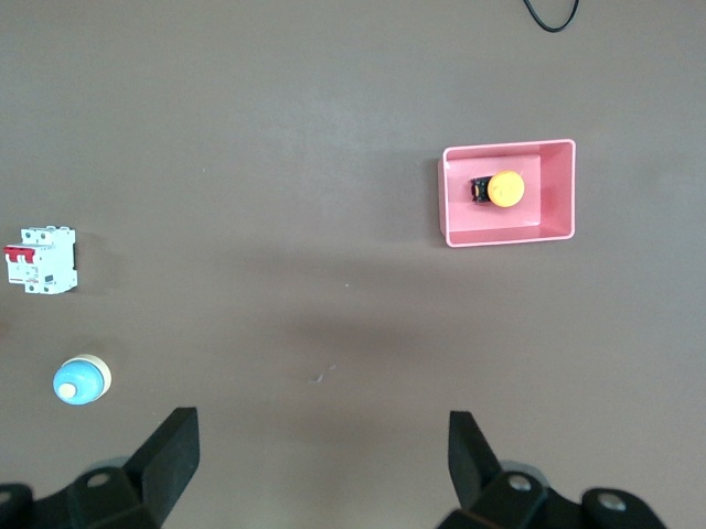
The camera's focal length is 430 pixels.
<question>What's the range from the camera to the button located at [506, 187], in centimeters?</question>
<answer>About 45.4cm</answer>
<question>Any idea how far the spot at [663, 186] is from the bin located at [507, 236], in centimeters?</question>
<answer>About 22.3cm</answer>
<question>How far into the scene is the bin located at [507, 236], counting from the camera, in centimeters?</question>
<answer>About 50.4cm</answer>
<question>Depth to the spot at [217, 319], please. Answer in centimeters.</question>
<answer>About 56.1cm</answer>
<question>Give me the depth of the spot at [663, 186]. Answer in centimeters.</question>
<answer>About 53.7cm</answer>
<question>Which is nearer in depth, the spot at [619, 298] or the spot at [148, 501]?</question>
<answer>The spot at [148, 501]</answer>
<question>How far is the spot at [148, 501] located from the button located at [506, 187], in centimeters?</question>
<answer>About 43.0cm</answer>
<question>Work out how far the spot at [355, 95] is from the spot at [619, 298]. Answer in centimeters.</question>
<answer>About 43.2cm</answer>
